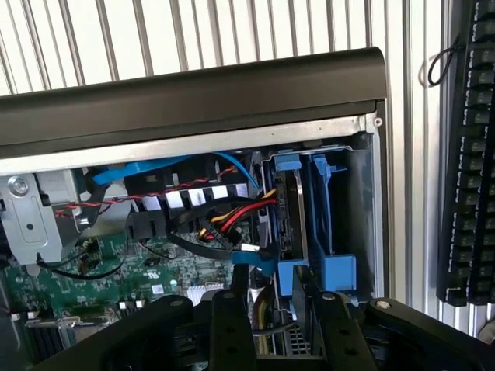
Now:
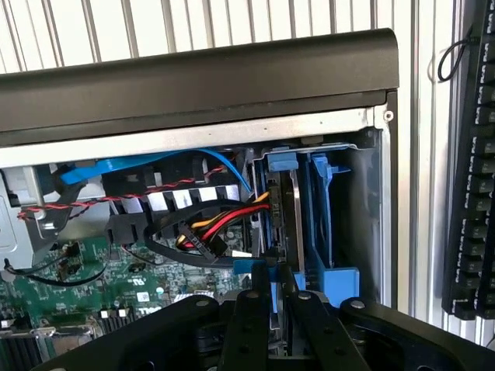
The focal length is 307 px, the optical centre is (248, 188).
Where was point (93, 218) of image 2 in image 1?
[112, 216]
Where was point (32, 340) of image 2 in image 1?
[55, 330]
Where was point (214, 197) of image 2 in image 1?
[225, 195]
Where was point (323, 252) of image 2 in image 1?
[324, 241]
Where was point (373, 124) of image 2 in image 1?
[365, 129]
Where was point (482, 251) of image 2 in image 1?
[471, 242]
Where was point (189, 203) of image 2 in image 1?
[203, 201]
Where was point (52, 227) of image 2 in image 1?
[86, 222]
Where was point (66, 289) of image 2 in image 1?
[86, 283]
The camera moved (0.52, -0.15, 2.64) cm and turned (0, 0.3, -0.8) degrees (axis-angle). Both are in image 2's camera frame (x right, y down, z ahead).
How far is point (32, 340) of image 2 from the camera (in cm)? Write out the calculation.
Match in image 1: (55, 330)
Lens distortion: small
With the camera's turn undone = (55, 330) rotated by (0, -0.3, 0.8) degrees = (51, 328)
Parallax in x = 51 - 32 = 19 px
Pixels from centre = 51 - 248 = -197 px
Depth = (focal length * move right - pixels from centre * move ahead) / parallax = (307 * 0.52 - (-197) * 2.64) / 19 = (159.64 - (-520.08)) / 19 = 679.72 / 19 = 35.8 cm
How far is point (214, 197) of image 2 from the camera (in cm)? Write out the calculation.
Match in image 1: (225, 195)
Lens distortion: small
With the camera's turn undone = (225, 195) rotated by (0, -0.3, 0.8) degrees = (223, 195)
Parallax in x = 223 - 214 = 9 px, too small to triangulate
Depth ≈ 24.0 cm
